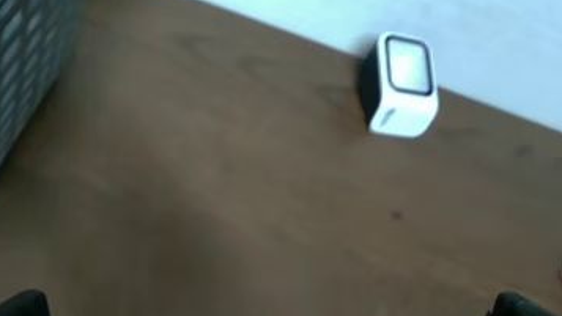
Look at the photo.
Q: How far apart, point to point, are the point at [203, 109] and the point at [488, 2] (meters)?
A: 0.416 meters
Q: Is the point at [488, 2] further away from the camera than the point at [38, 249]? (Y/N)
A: Y
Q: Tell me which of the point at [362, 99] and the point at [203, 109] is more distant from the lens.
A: The point at [362, 99]
